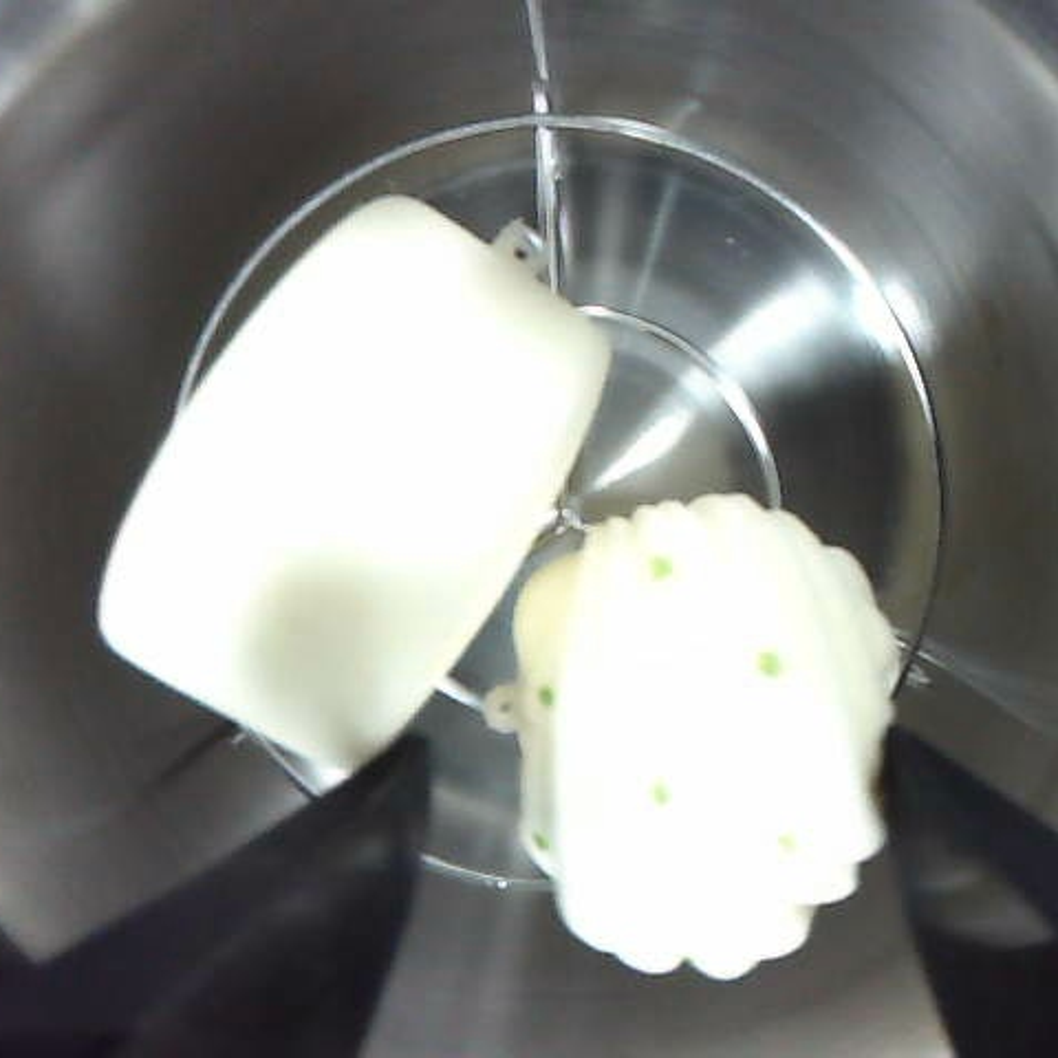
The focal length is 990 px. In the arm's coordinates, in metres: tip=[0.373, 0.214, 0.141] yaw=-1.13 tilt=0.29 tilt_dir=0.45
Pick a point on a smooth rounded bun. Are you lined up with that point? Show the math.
Smooth rounded bun: at (351, 552)
Where the gripper would land: (662, 764)
Gap right in the picture ≈ -0.032 m
Gap up in the picture ≈ 0.027 m
Picture right, in the arm's axes = (cos(yaw), sin(yaw)) = (cos(-1.13), sin(-1.13)) = (0.427, -0.904)
Picture up, in the arm's axes = (-sin(yaw), cos(yaw)) = (0.904, 0.427)
Move = gap right × picture right + gap up × picture up = -0.032 × (0.427, -0.904) + 0.027 × (0.904, 0.427) = (0.011, 0.040) m
Goal = tip + move = (0.373, 0.214) + (0.011, 0.040) = (0.384, 0.254) m
Distance to move = √(0.011² + 0.040²) = 0.041 m
Lined up (within 0.02 m)? 0.041 ≥ 0.02, so no
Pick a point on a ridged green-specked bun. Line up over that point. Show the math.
Ridged green-specked bun: at (704, 726)
Where the gripper would land: (662, 764)
Gap right in the picture ≈ 0.005 m
Gap up in the picture ≈ 0.008 m
Picture right, in the arm's axes = (cos(yaw), sin(yaw)) = (cos(-1.13), sin(-1.13)) = (0.427, -0.904)
Picture up, in the arm's axes = (-sin(yaw), cos(yaw)) = (0.904, 0.427)
Move = gap right × picture right + gap up × picture up = 0.005 × (0.427, -0.904) + 0.008 × (0.904, 0.427) = (0.009, -0.001) m
Goal = tip + move = (0.373, 0.214) + (0.009, -0.001) = (0.382, 0.213) m
Distance to move = √(0.009² + (-0.001)²) = 0.009 m
Lined up before moving (within 0.02 m)? 0.009 < 0.02, so yes
